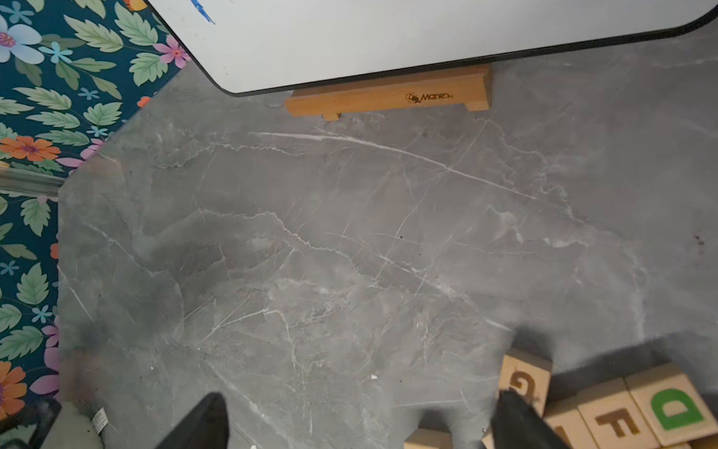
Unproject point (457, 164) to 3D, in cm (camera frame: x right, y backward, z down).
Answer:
(8.5, -31.0, -4.9)

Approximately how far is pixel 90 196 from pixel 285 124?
0.509 m

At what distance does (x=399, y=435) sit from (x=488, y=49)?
0.975 ft

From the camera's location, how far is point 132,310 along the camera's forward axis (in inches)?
21.74

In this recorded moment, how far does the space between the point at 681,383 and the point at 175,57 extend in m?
0.657

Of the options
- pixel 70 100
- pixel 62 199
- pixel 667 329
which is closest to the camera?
pixel 667 329

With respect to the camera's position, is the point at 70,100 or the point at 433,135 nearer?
the point at 433,135

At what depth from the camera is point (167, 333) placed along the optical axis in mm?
500

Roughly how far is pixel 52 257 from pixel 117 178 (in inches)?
10.86

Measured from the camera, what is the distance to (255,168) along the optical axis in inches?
17.30

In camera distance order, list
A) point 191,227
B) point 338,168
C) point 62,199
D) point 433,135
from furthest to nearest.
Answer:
1. point 62,199
2. point 191,227
3. point 338,168
4. point 433,135

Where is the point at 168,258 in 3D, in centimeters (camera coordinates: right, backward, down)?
(-28.1, -51.6, 4.6)

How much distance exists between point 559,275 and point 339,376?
0.695 ft

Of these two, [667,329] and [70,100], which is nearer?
[667,329]

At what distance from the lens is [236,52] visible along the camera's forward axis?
0.325 m

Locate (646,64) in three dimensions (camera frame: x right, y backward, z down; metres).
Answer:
(0.200, -0.248, -0.104)

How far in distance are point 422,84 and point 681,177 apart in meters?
0.179

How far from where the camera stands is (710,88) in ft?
0.757

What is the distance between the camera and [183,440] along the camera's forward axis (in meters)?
0.080

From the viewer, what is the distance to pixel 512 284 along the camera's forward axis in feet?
0.916

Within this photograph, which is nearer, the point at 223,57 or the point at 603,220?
the point at 603,220

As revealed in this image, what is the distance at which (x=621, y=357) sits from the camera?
243 mm

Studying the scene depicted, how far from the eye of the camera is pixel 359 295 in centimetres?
34.7
